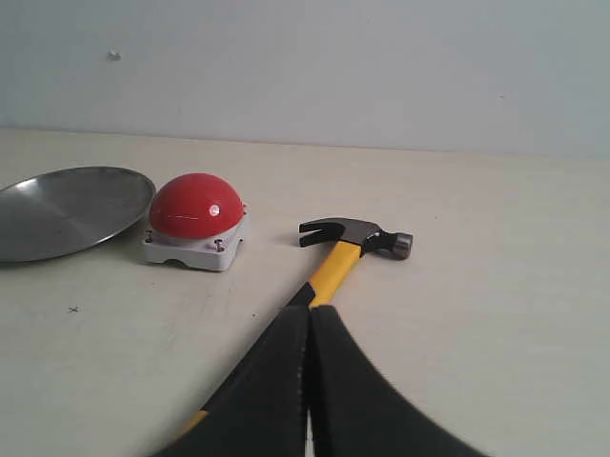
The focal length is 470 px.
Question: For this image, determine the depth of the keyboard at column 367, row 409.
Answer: not in frame

Question: Where along the depth axis is the red button, counting from the camera?
Answer: 43.2 cm

Question: Is the hammer at column 335, row 267 more remote from the camera than point column 291, row 359?
Answer: yes

